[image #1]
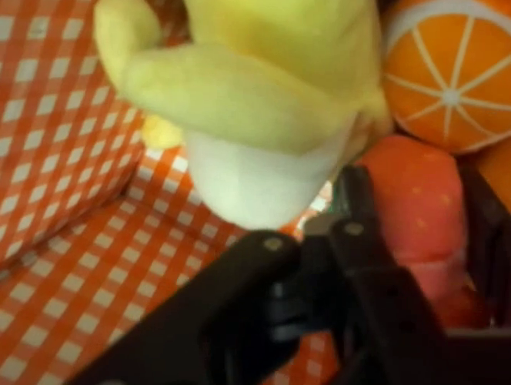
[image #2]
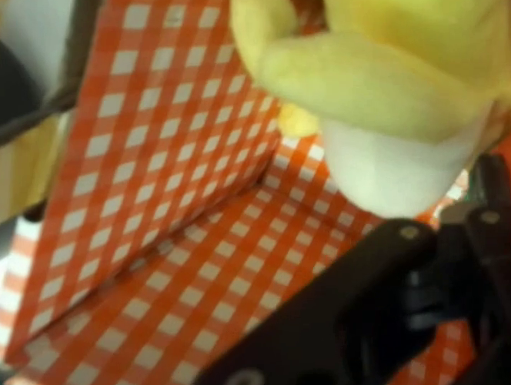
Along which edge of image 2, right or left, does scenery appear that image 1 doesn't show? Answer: left
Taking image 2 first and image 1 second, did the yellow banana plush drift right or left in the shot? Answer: left
